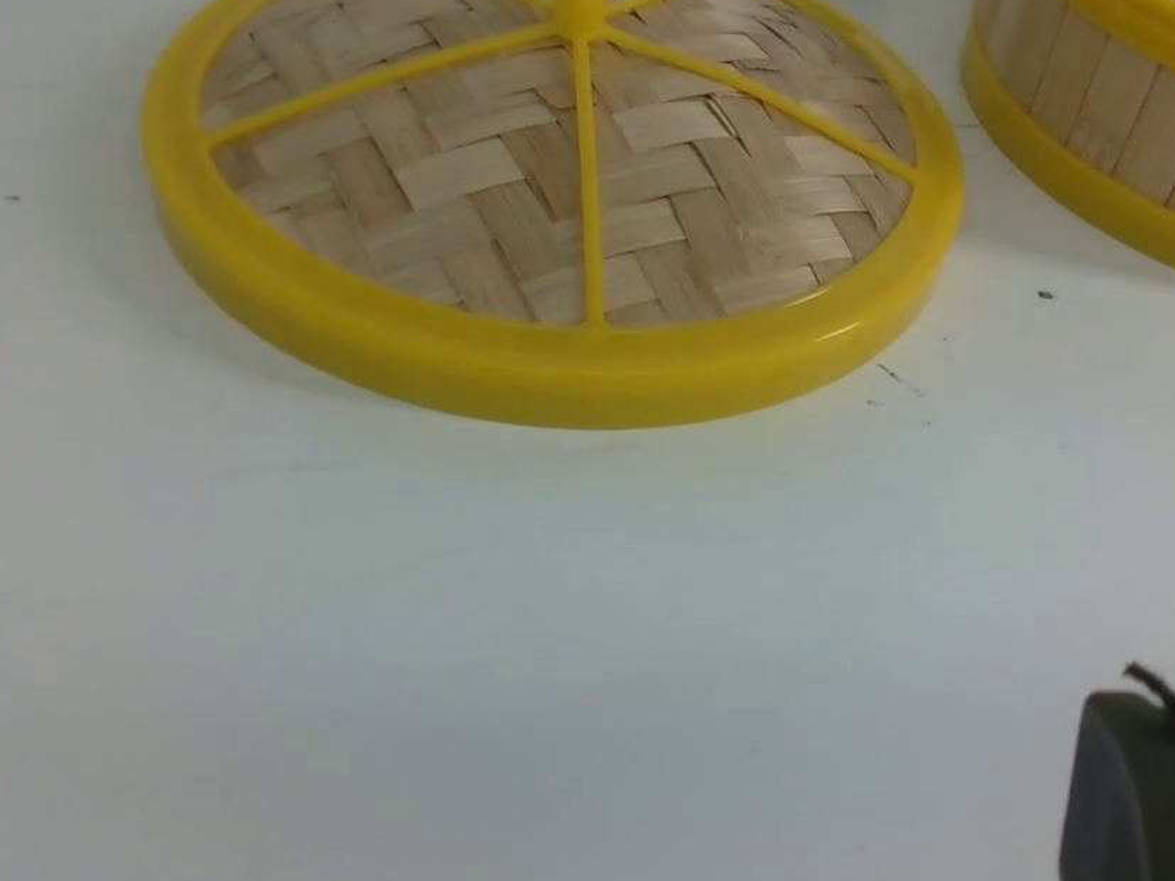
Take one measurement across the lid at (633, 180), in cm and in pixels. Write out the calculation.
Actual span ≈ 19.5 cm
Endpoints: (213, 180), (958, 180)
Span in the image = 958 - 213 = 745 px
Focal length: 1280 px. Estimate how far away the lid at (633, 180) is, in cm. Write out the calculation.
Depth = focal length · actual span / span in the image = 1280 · 19.5 / 745 = 33.5 cm
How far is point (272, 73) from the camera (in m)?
0.329
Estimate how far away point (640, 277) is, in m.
0.296
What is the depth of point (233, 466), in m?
0.267
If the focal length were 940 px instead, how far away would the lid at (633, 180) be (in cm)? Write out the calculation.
Depth = focal length · actual span / span in the image = 940 · 19.5 / 745 = 24.6 cm
